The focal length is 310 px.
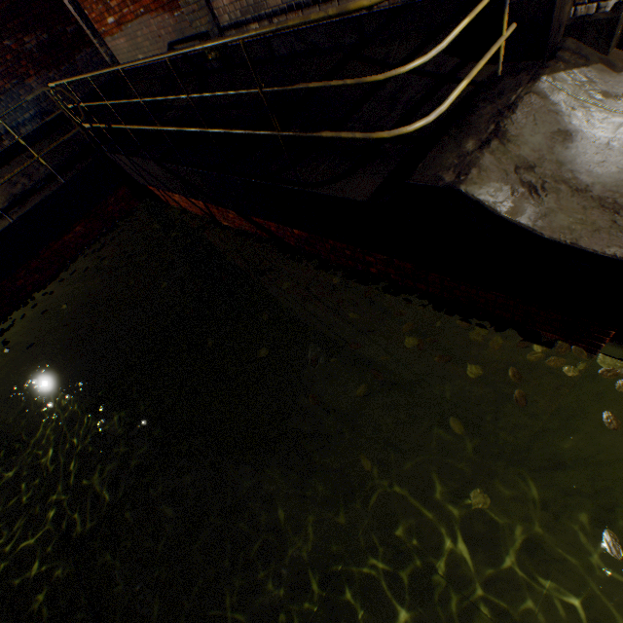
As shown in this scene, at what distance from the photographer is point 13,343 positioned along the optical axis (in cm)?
691

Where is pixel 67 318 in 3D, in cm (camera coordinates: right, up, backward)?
(-589, -18, -752)

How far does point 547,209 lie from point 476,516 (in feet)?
17.0

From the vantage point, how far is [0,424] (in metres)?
9.68

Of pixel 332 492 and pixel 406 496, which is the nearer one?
pixel 406 496

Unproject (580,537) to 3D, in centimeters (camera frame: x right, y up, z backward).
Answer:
(386, -324, -446)

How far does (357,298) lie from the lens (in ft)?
15.5

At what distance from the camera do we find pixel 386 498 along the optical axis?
5.79 m

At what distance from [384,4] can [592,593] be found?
8008 millimetres

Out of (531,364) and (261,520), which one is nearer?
(531,364)

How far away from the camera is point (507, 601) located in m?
4.59

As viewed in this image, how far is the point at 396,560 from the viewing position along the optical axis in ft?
17.6

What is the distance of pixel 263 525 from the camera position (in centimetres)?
651

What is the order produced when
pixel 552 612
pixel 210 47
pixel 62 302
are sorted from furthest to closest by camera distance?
pixel 62 302 > pixel 552 612 > pixel 210 47

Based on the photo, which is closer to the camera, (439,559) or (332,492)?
(439,559)

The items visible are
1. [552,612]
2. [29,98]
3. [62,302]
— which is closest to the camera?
[552,612]

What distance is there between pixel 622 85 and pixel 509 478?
524cm

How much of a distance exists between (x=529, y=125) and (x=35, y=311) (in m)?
9.24

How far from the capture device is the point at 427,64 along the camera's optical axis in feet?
11.0

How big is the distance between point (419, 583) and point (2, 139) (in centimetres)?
1246

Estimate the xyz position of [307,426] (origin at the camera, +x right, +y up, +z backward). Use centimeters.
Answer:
(-10, -262, -706)

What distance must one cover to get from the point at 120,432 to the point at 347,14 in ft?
32.5

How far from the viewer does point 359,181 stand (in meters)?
3.05
